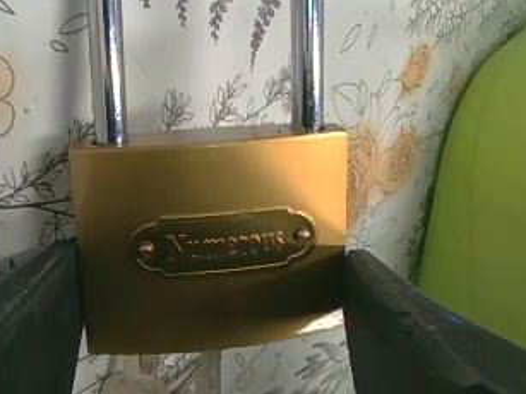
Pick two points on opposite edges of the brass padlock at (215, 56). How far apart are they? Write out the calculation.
True size ≈ 4.6 cm
Endpoints: (94, 63), (323, 50)
Size in pixels = √((323 − 94)² + (63 − 50)²) = 229 px
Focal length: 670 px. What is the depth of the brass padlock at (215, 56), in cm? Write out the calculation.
Depth = focal length × true size / size in pixels = 670 × 4.6 / 229 = 13.5 cm
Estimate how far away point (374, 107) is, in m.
0.24
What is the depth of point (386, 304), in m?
0.11
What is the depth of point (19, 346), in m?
0.10
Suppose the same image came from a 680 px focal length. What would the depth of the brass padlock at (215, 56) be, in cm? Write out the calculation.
Depth = focal length × true size / size in pixels = 680 × 4.6 / 229 = 13.7 cm
